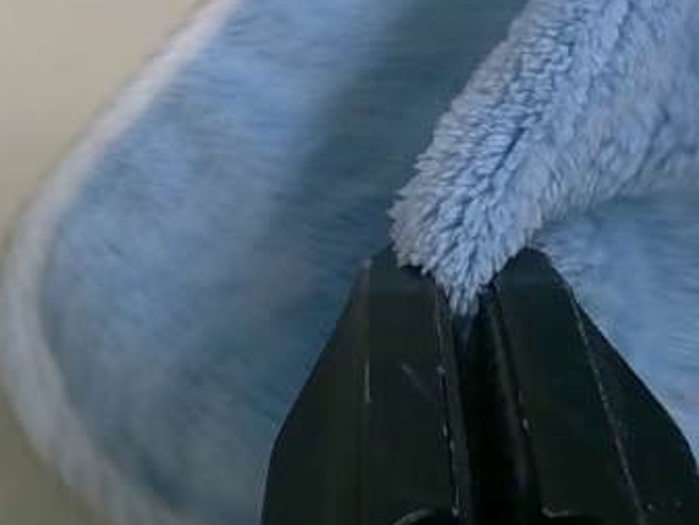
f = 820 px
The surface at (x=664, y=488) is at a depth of 6.3 centimetres.
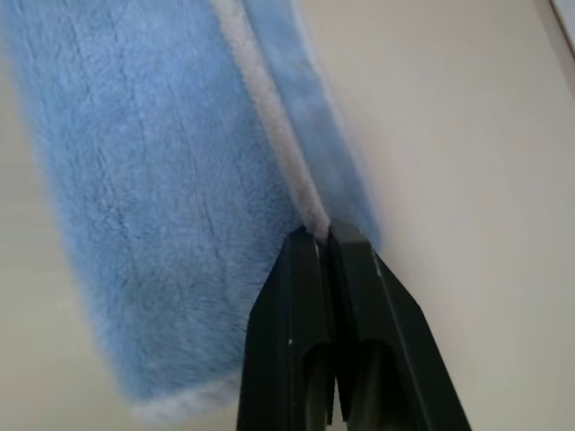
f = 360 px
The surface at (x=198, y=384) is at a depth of 8.8 centimetres.
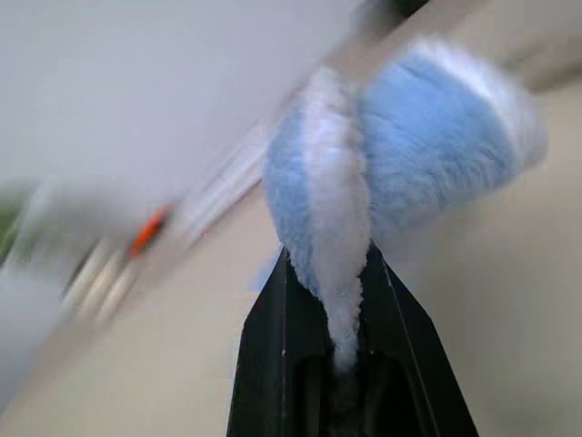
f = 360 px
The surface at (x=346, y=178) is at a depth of 6.8 centimetres.
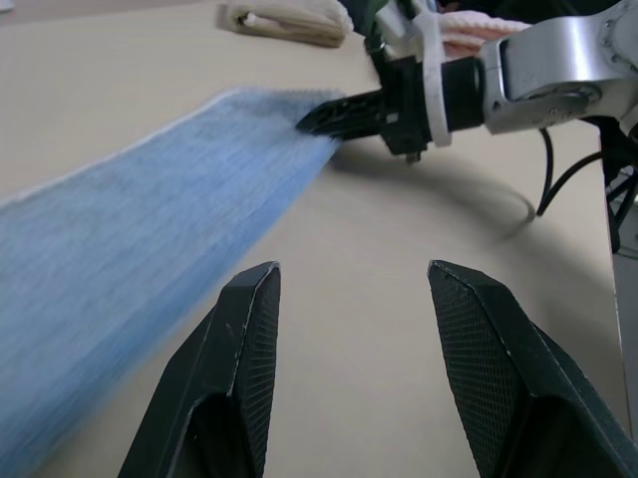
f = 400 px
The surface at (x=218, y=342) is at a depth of 6.7 centimetres.
